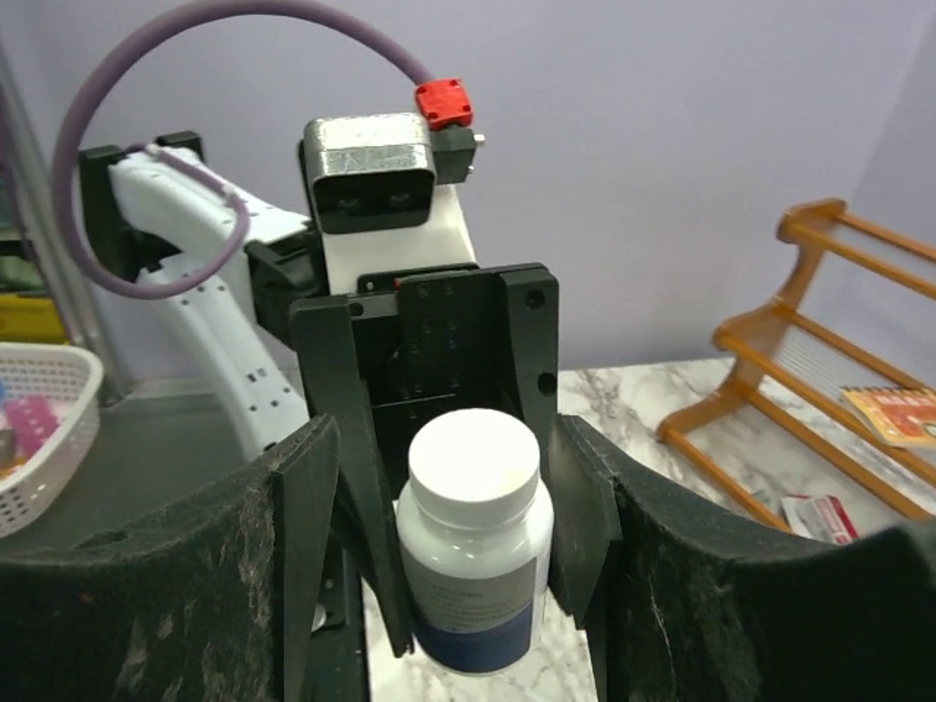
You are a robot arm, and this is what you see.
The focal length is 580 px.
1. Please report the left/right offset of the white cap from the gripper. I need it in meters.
Right: 0.008 metres
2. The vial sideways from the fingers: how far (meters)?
Right: 0.008 metres
